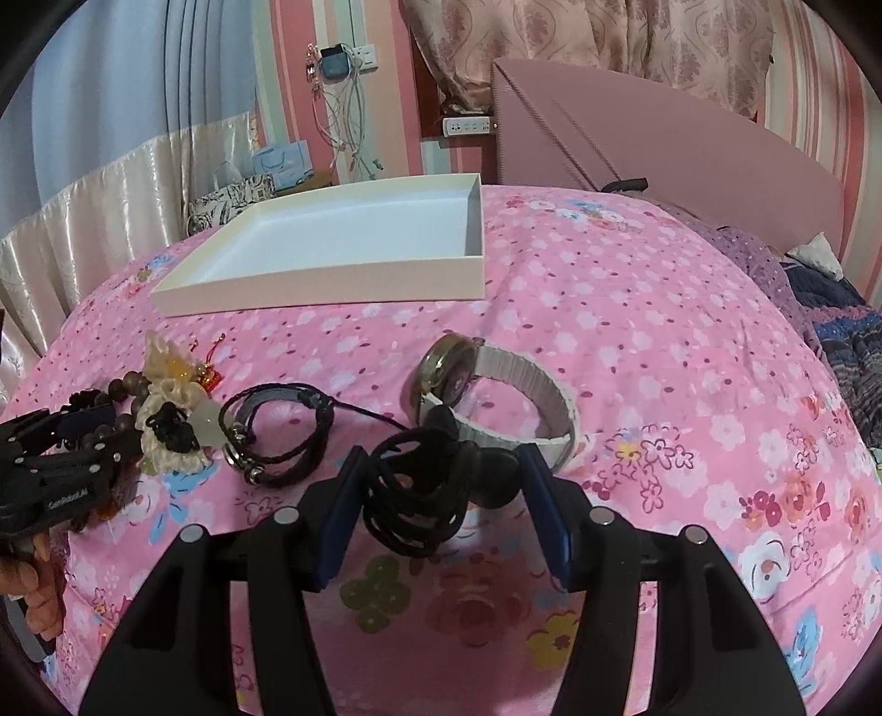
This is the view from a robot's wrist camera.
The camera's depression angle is 43°.
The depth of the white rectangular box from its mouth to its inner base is 3 cm.
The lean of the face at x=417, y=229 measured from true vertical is 88°.
